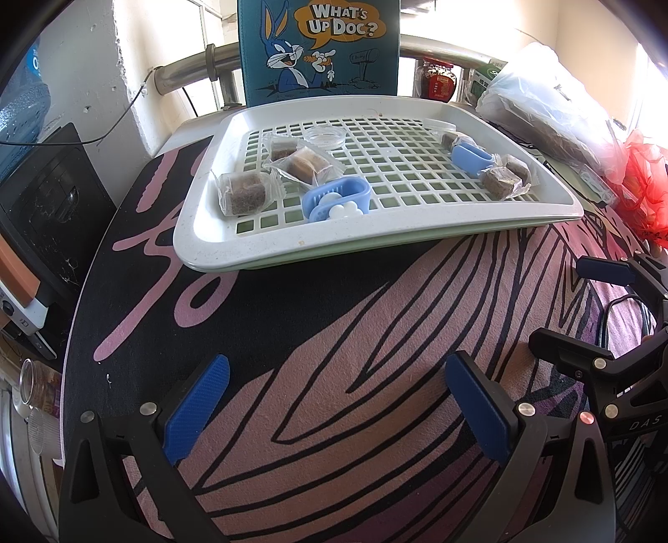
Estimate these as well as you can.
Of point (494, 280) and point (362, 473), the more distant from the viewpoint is point (494, 280).
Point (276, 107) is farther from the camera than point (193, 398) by 17 cm.
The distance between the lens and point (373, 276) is 14 cm.
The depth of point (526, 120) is 28 cm.
